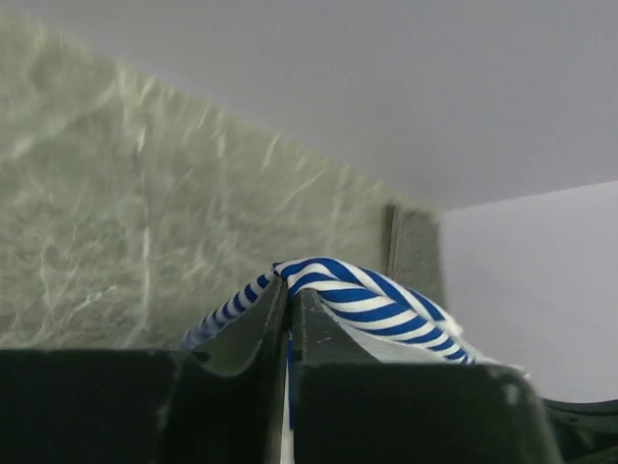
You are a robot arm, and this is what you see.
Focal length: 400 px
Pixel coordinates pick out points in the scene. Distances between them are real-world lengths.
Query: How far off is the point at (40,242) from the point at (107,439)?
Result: About 37.8cm.
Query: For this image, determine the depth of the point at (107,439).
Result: About 3.0cm.
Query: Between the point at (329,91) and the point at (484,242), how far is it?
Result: About 53.9cm.
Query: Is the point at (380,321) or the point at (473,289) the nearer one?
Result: The point at (380,321).
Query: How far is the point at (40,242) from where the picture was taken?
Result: About 34.0cm.
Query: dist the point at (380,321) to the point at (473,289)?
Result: About 75.2cm.
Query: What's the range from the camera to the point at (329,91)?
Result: About 46.6cm.
